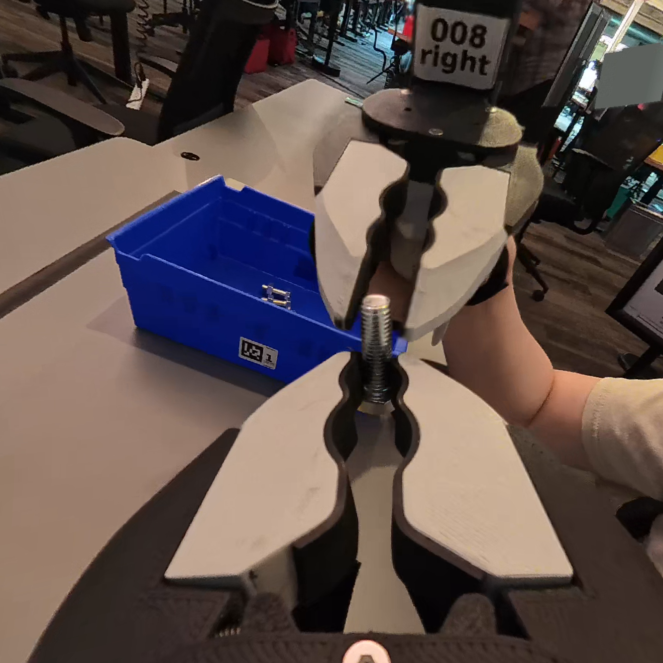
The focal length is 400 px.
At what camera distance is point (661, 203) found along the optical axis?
13.029 ft

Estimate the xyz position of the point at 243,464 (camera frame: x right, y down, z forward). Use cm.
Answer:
(-1.8, 2.8, 8.4)

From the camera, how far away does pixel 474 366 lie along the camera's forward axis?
0.39 metres

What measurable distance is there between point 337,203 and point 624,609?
13.6 centimetres

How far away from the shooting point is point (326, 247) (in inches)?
5.44

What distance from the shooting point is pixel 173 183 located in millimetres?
735

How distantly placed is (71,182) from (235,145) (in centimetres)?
46.3

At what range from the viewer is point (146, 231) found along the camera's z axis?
43.8cm

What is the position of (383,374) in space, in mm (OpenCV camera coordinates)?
(17, 15, 127)

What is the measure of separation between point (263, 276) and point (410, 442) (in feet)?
1.72

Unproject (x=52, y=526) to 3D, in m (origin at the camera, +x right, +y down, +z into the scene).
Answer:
(-0.191, 0.138, 0.290)

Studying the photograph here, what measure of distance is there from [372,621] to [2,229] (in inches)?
22.62

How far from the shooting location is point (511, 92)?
1.95 meters

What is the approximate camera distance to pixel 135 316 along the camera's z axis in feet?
1.47

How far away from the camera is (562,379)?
16.01 inches

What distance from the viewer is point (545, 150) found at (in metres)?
2.37
